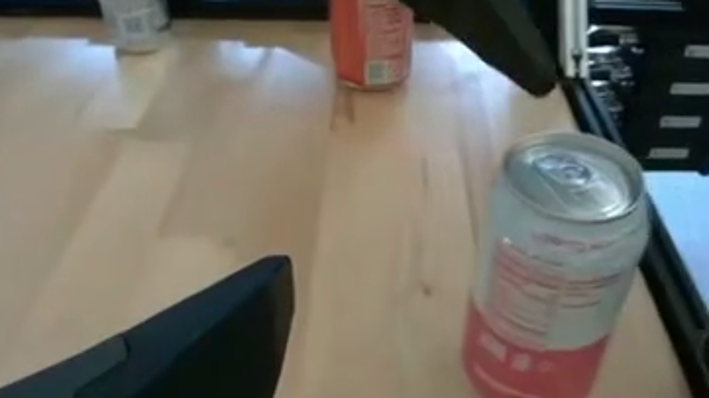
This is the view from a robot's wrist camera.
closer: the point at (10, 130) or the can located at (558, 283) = can located at (558, 283)
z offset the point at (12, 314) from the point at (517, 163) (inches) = 4.6
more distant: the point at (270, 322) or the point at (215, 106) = point at (215, 106)
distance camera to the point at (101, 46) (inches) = 23.0
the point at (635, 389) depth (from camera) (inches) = 11.6
